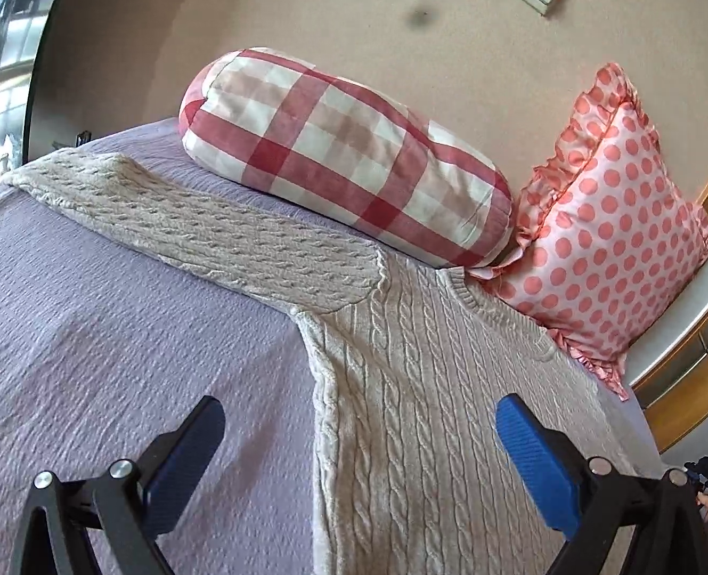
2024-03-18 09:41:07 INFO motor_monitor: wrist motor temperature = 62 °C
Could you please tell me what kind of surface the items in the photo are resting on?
A bed
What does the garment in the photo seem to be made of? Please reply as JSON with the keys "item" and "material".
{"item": "garment", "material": "knitted yarn"}
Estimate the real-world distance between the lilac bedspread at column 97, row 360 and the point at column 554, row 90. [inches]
~24.8 inches
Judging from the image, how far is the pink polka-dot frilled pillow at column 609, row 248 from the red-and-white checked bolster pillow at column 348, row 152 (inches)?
Roughly 15.7 inches.
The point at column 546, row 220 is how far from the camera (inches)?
Approximately 16.3 inches.
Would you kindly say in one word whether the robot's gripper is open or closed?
Open
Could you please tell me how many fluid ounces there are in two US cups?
There are 16 US fluid ounces in two US cups.
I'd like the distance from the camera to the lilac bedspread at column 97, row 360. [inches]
Estimated at 5.2 inches.
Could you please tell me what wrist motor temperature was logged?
62 °C
